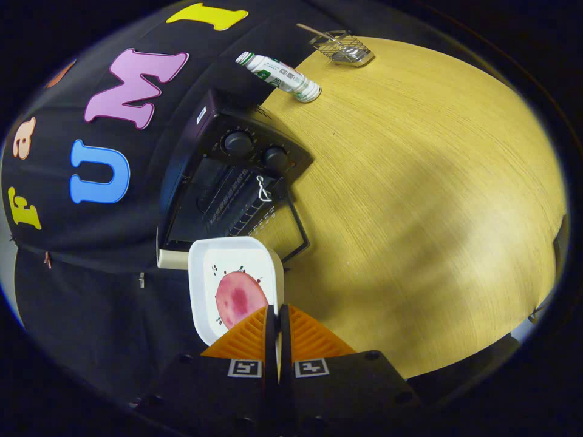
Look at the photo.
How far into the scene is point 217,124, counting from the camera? 21 cm.
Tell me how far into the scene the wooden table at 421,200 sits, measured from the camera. 21 cm.
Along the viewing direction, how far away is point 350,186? 28 cm.
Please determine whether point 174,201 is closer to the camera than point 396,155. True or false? False.
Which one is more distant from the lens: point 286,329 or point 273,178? Point 273,178.
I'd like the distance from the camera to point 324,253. 30 cm.
